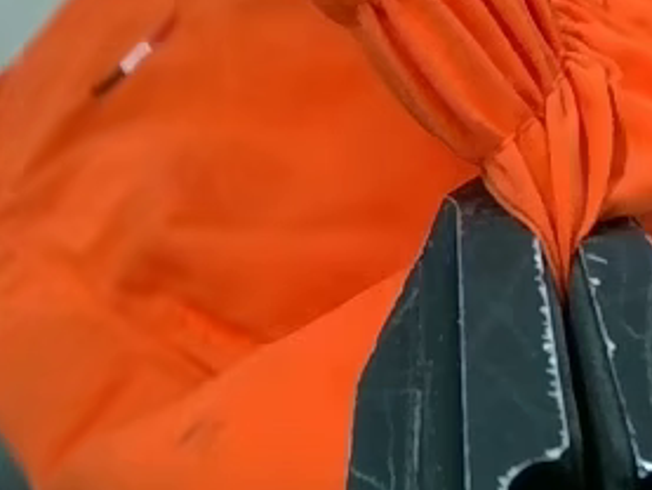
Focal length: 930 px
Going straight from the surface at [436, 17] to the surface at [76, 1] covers 27.0 cm.
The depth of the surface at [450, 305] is 7.0 cm.
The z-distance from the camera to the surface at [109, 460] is 19.3 cm.
